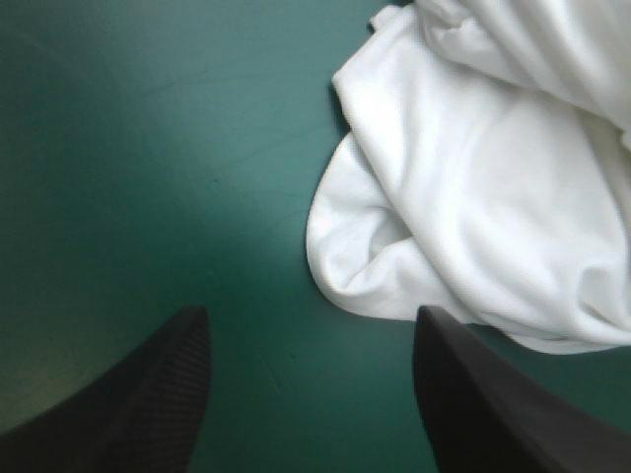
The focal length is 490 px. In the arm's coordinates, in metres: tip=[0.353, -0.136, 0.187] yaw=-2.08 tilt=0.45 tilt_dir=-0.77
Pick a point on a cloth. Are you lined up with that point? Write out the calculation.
Cloth: at (474, 192)
Going straight down, the gripper lands at: (288, 297)
Error right in the image: about 0.077 m
Error up in the image: about 0.044 m
Image right, in the arm's axes = (cos(yaw), sin(yaw)) = (cos(-2.08), sin(-2.08)) = (-0.487, -0.873)
Image up, in the arm's axes = (-sin(yaw), cos(yaw)) = (0.873, -0.487)
Move = error right * image right + error up * image up = 0.077 * (-0.487, -0.873) + 0.044 * (0.873, -0.487) = (0.001, -0.089) m
Target = tip + move = (0.353, -0.136) + (0.001, -0.089) = (0.354, -0.225) m
Length of the move = sqrt(0.001^2 + (-0.089)^2) = 0.089 m
Lined up (within 0.02 m)? 0.089 >= 0.02, so no
